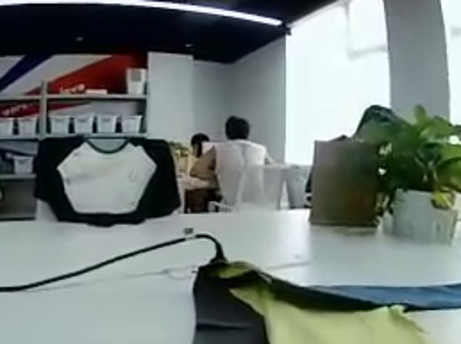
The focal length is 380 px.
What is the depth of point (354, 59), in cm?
313.2
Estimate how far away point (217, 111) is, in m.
5.40
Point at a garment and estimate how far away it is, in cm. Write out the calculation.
Pixel: (97, 184)
Edges: (36, 181), (176, 181)
Span in the image = 176 - 36 = 140 px
Actual span ≈ 45.7 cm
Depth = focal length × actual span / span in the image = 380 × 45.7 / 140 = 124.0 cm
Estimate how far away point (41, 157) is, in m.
1.13
